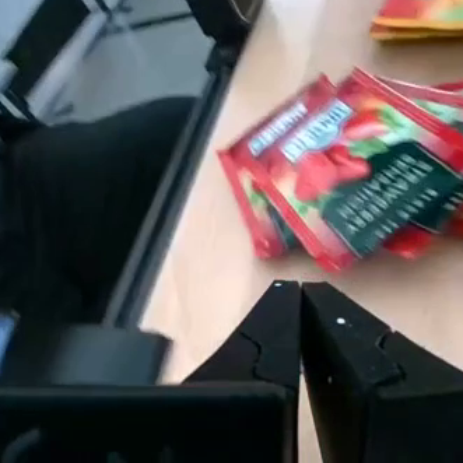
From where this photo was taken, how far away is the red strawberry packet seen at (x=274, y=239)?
Approx. 0.181 m.
